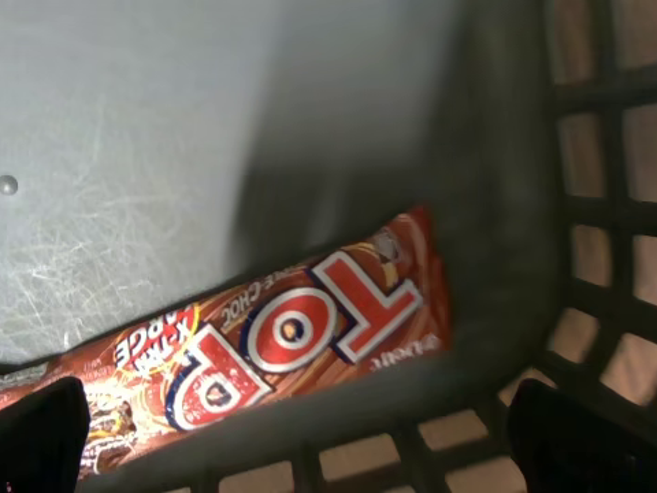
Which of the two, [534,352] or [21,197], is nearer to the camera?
[21,197]

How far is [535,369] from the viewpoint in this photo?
17.5 cm

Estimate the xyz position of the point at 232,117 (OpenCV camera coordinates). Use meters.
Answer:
(-0.032, -0.043, 0.146)

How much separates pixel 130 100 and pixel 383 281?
4.09 inches

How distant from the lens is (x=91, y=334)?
15.2 cm

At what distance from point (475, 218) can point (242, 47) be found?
9.9cm

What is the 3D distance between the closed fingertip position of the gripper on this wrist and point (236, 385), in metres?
0.065

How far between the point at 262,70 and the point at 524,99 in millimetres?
90

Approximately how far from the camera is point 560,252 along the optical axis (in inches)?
6.60

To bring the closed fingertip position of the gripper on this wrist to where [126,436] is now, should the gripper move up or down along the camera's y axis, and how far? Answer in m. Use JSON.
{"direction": "down", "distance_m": 0.033}

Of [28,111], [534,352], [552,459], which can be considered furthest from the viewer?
[534,352]

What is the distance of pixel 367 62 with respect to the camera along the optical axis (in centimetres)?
15.0

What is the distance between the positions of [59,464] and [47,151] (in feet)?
0.330

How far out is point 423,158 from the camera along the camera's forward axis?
0.158 m

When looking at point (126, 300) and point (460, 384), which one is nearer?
point (126, 300)

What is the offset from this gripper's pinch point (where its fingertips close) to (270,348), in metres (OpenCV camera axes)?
(-0.012, 0.001, 0.058)

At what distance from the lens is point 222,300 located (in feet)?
0.495

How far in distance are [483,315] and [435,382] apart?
0.032 meters

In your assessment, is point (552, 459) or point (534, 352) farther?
point (534, 352)

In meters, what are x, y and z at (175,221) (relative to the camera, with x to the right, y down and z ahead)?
(-0.053, -0.009, 0.149)

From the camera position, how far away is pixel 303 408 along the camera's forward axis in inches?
6.64

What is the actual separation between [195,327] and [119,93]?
0.267 ft

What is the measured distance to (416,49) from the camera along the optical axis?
15.2 cm

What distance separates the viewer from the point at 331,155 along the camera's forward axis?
0.153 m

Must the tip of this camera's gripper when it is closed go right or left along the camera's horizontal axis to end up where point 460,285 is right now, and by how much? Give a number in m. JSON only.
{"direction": "right", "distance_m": 0.057}

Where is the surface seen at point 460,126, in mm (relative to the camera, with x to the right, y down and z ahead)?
(45, -42, 158)

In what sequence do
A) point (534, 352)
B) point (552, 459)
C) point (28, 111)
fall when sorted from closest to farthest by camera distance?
1. point (552, 459)
2. point (28, 111)
3. point (534, 352)
